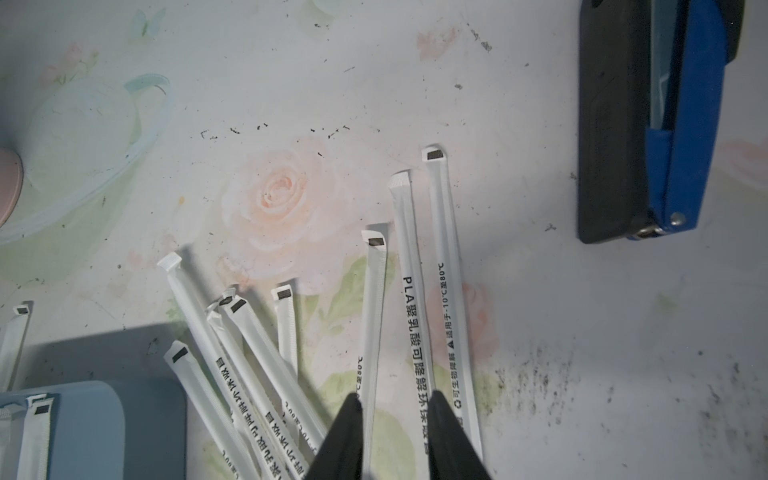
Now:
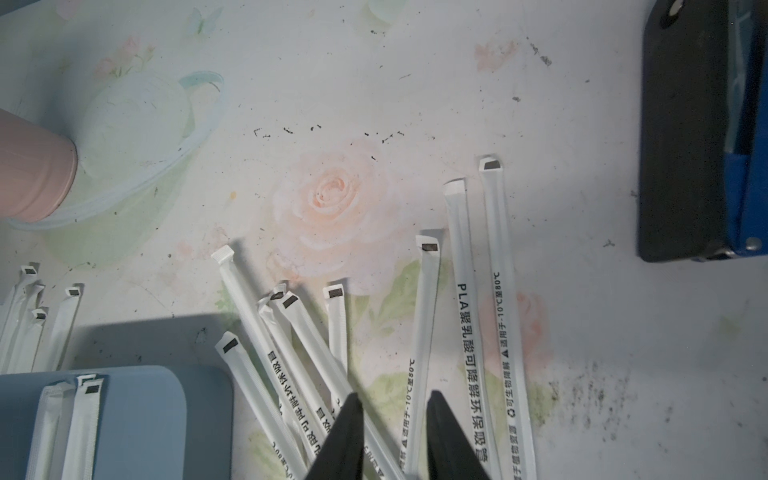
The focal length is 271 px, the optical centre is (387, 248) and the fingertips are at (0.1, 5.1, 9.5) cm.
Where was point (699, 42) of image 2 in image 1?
[621, 18]
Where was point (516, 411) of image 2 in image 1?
[462, 402]
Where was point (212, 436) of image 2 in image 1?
[159, 449]
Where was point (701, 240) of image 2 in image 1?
[627, 218]
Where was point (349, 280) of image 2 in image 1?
[298, 280]
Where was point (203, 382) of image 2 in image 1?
[148, 394]
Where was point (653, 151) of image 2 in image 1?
[588, 132]
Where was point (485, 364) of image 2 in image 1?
[433, 356]
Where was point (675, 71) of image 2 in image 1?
[603, 50]
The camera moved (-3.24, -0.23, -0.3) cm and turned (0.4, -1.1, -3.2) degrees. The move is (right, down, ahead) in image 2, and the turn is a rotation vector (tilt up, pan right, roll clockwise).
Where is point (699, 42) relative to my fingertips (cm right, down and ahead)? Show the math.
Match in image 1: (621, 18)
Lens distortion: small
With the camera's turn undone = (621, 18) rotated by (-0.4, 1.1, 3.2) degrees = (642, 31)
Disparity in x = 642 − 699 = -57 px
Pixels from centre = 642 − 387 = 255 px
Depth = (focal length × move right − pixels from centre × move ahead) / disparity = (271 × (-3.24) − 255 × (-0.3)) / (-57) = (-878.04 − (-76.5)) / (-57) = -801.54 / (-57) = 14.1 cm
Right of the camera ≈ 16.3 cm
Down from the camera ≈ -10.1 cm
From the fingertips = (right, down, depth) − fingertips = (16.3, -10.1, 14.1) − (0.1, 5.1, 9.5) = (16.2, -15.2, 4.6) cm
Between the fingers? no
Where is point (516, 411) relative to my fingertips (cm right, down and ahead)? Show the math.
Match in image 1: (462, 402)
Lens distortion: small
With the camera's turn undone = (462, 402) rotated by (-0.4, 1.1, 3.2) degrees = (459, 409)
Disparity in x = 459 − 516 = -57 px
Pixels from centre = 459 − 387 = 72 px
Depth = (focal length × move right − pixels from centre × move ahead) / disparity = (271 × (-3.24) − 72 × (-0.3)) / (-57) = (-878.04 − (-21.6)) / (-57) = -856.44 / (-57) = 15.0 cm
Right of the camera ≈ 7.1 cm
Down from the camera ≈ 8.4 cm
From the fingertips = (right, down, depth) − fingertips = (7.1, 8.4, 15.0) − (0.1, 5.1, 9.5) = (7.0, 3.3, 5.5) cm
Between the fingers? no
